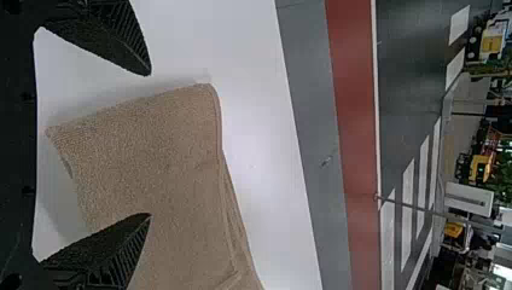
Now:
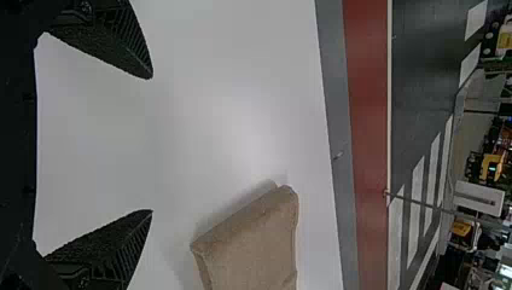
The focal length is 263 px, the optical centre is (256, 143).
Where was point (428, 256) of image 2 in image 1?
[421, 259]
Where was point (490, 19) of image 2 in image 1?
[473, 24]
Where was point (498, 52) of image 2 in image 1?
[481, 56]
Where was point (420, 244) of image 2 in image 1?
[414, 247]
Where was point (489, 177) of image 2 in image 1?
[478, 177]
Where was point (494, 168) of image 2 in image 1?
[483, 169]
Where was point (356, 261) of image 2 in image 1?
[349, 267]
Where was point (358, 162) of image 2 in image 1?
[347, 167]
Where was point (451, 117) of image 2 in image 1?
[438, 120]
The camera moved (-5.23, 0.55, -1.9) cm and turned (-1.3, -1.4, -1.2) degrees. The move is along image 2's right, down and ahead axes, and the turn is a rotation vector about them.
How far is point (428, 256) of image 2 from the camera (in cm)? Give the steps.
Same point in image 1: (421, 259)
Lens distortion: small
With the camera's turn undone = (421, 259) rotated by (1.3, 1.4, 1.2) degrees = (426, 257)
Shift in x = 426 - 428 = -2 px, too small to triangulate
Estimated depth ≈ 645.2 cm
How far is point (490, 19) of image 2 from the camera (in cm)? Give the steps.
Same point in image 1: (473, 24)
Lens distortion: small
With the camera's turn undone = (473, 24) rotated by (1.3, 1.4, 1.2) degrees = (489, 19)
Shift in x = 489 - 490 = -1 px, too small to triangulate
Estimated depth ≈ 687.4 cm
